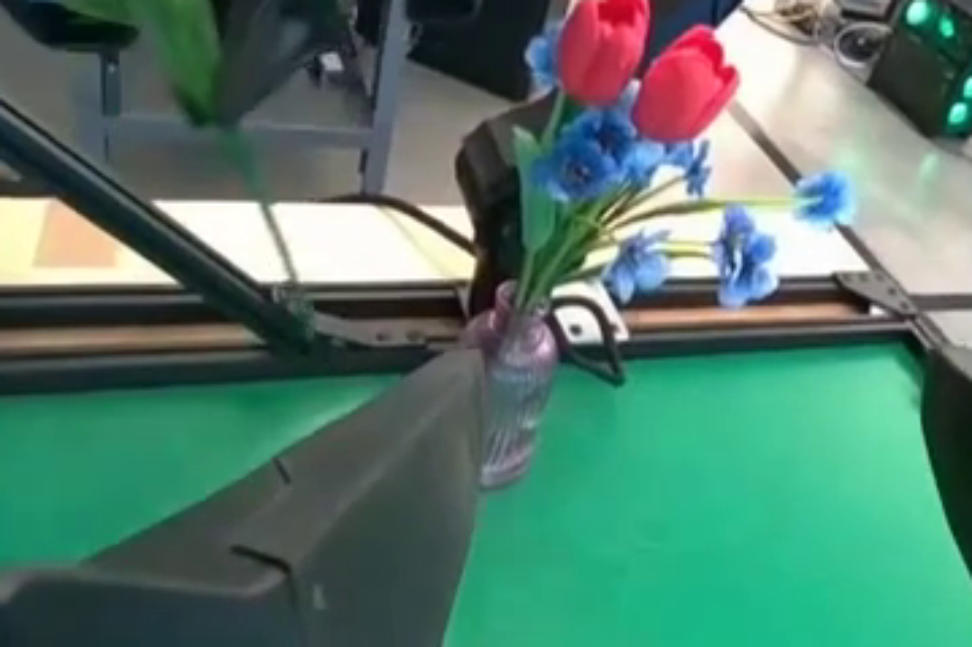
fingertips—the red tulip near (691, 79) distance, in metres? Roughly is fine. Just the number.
0.23
